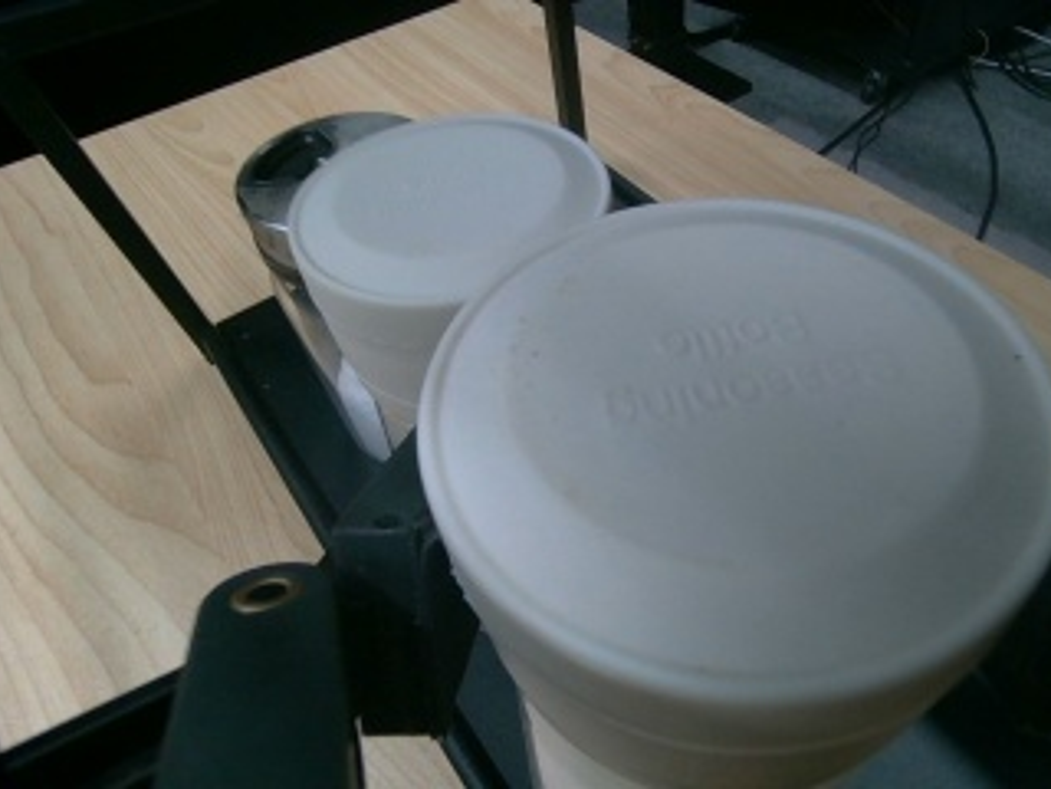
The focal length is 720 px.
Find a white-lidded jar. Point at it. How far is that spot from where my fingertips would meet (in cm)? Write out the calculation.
Where the fingertips would meet: at (690, 438), depth ≈ 11.2 cm
White-lidded jar: at (448, 195), depth ≈ 12.3 cm
Ahead = object depth − fingertip depth = 12.3 − 11.2 = 1.1 cm
Right of the fingertips ≈ -4.1 cm
Down from the fingertips ≈ -4.1 cm
Distance = √(ahead² + right² + down²) = √(1.1² + (-4.1)² + (-4.1)²) = 5.9 cm
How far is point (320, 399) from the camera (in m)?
0.271
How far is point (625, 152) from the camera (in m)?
0.394
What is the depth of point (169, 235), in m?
0.361
